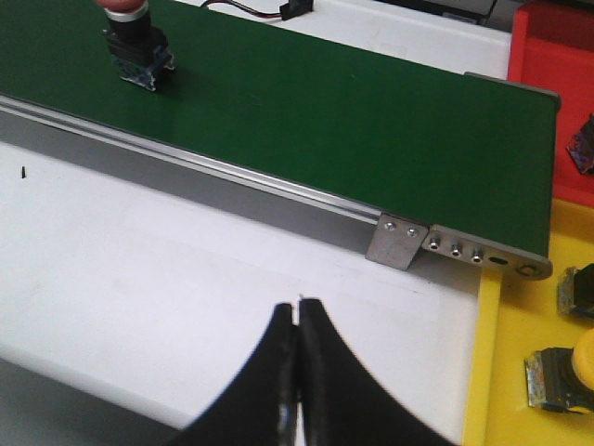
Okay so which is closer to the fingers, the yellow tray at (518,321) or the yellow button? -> The yellow button
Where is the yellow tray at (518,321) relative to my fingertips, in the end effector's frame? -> Right: 162 mm, down: 125 mm, forward: 196 mm
